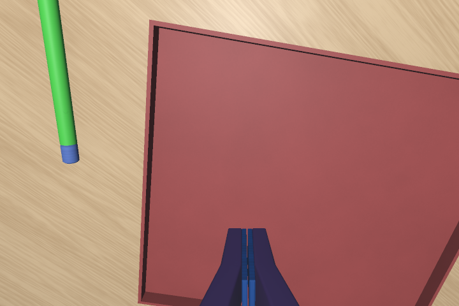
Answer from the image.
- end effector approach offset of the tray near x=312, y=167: 3.4 cm
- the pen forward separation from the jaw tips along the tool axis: 2.8 cm
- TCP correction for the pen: Left by 10.7 cm / up by 9.0 cm
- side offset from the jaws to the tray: Right by 4.3 cm
